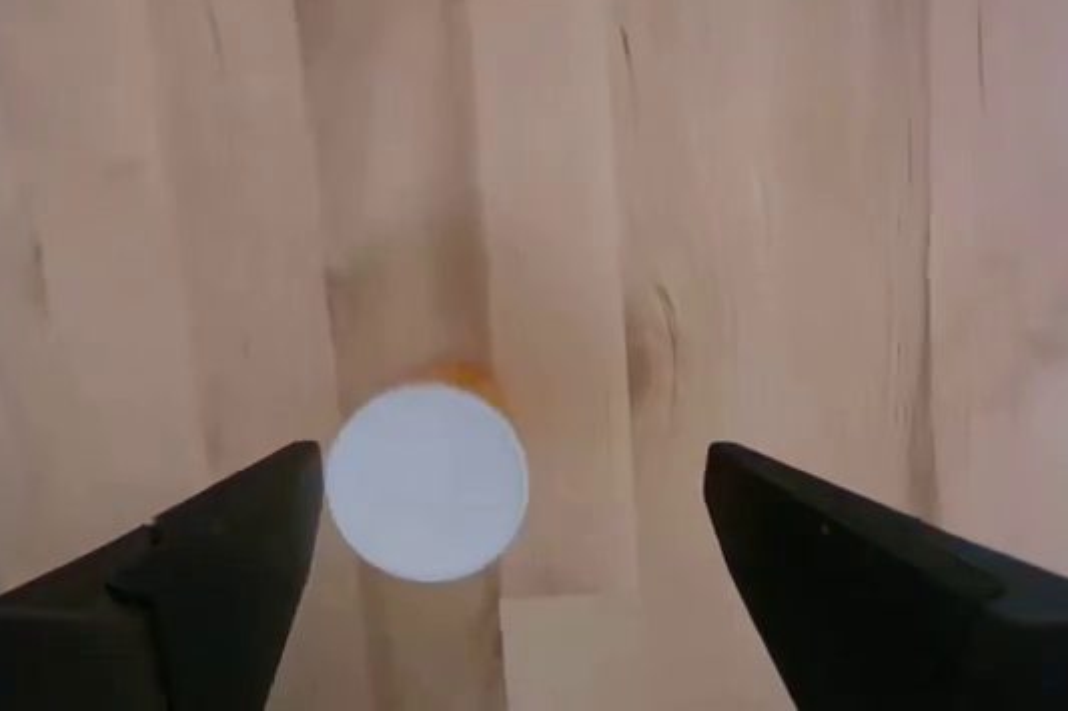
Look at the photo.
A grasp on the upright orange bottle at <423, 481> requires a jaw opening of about 0.044 meters.
